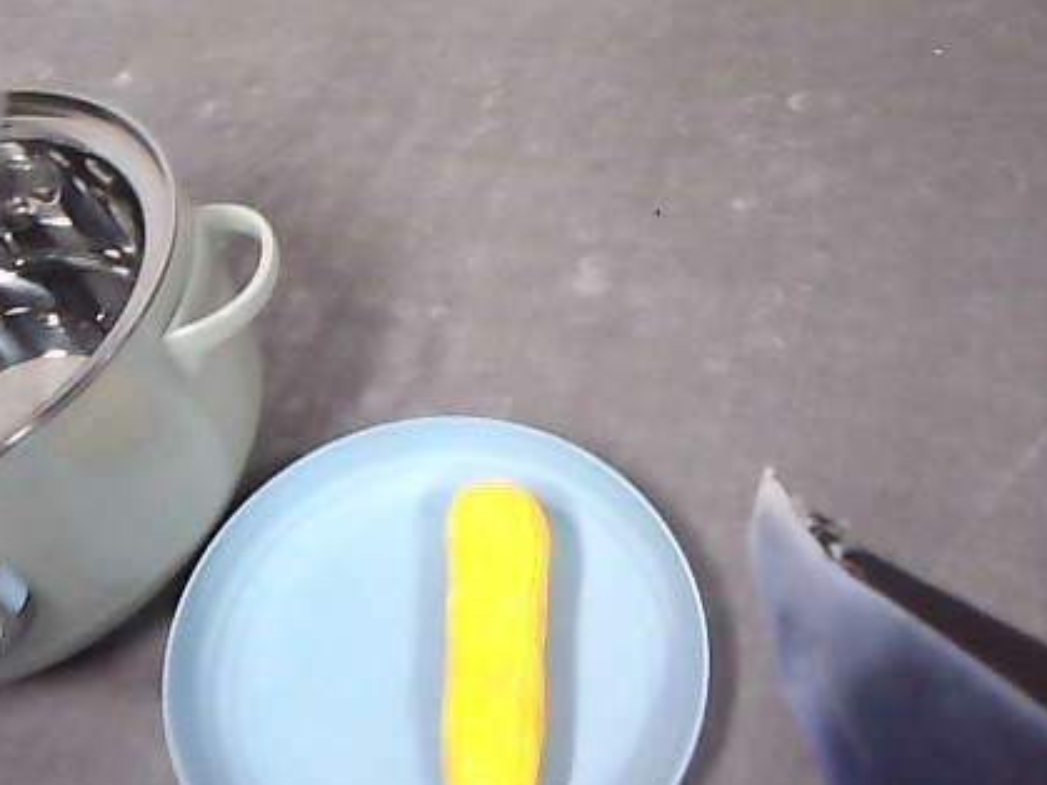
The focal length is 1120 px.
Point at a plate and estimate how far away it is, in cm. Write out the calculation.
Location: (311, 618)
Endpoints: (168, 648), (707, 678)
Span in pixels = sqrt((707 - 168)^2 + (678 - 648)^2) = 540 px
Real span: about 19.6 cm
Depth = focal length * real span / span in pixels = 1120 * 19.6 / 540 = 40.7 cm
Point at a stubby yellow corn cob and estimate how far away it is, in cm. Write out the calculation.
Location: (498, 543)
Endpoints: (445, 665), (542, 668)
Span in pixels = sqrt((542 - 445)^2 + (668 - 665)^2) = 97 px
Real span: about 3.3 cm
Depth = focal length * real span / span in pixels = 1120 * 3.3 / 97 = 38.1 cm
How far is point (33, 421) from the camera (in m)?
0.369
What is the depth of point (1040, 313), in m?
0.476
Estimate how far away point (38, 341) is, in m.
0.536
